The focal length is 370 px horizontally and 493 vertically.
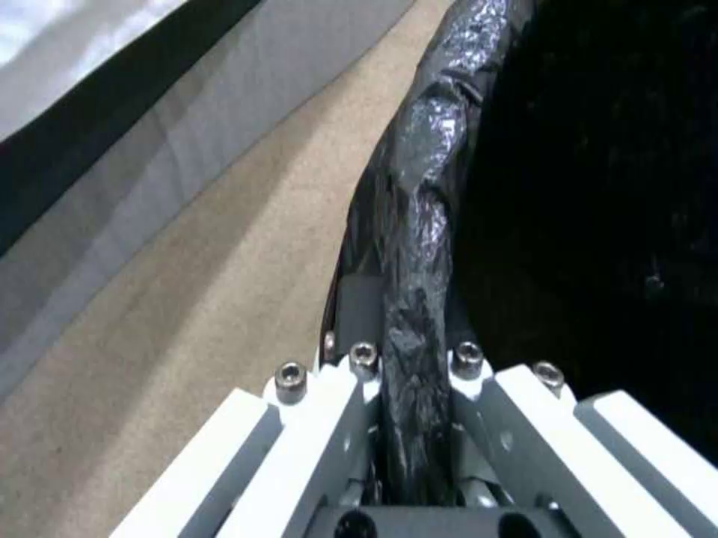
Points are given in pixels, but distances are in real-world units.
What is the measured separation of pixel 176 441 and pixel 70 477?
0.11 m

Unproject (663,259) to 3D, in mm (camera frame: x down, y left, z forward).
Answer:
(-3, -163, 194)

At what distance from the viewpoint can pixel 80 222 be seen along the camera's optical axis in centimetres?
42.8

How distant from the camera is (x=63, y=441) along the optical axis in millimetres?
412

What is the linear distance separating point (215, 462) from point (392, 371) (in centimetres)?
4.0

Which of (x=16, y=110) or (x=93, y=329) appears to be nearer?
(x=16, y=110)

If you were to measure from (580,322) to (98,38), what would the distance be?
1.204 ft

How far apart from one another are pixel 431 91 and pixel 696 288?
7.12 inches

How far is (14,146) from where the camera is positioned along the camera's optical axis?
253 millimetres

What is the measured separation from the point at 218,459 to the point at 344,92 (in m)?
0.71

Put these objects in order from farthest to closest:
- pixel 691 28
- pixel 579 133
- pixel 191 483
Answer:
pixel 579 133, pixel 691 28, pixel 191 483

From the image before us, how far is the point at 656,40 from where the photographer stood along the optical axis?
0.15 m

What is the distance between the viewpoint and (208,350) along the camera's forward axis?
46.9 cm

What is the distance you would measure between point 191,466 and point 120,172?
47.6 cm

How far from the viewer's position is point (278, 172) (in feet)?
2.01

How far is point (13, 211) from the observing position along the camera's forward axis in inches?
10.92

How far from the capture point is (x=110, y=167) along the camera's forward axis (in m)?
0.43

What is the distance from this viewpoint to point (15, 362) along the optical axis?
0.43m

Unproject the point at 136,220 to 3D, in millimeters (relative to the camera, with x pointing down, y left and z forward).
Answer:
(-47, 305, 494)

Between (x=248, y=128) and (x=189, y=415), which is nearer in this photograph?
(x=189, y=415)

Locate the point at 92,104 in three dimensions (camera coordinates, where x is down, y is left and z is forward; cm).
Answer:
(-10.0, 22.1, 29.8)

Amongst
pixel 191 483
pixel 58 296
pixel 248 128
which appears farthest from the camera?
pixel 248 128

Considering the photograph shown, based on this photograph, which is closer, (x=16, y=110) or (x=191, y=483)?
(x=191, y=483)
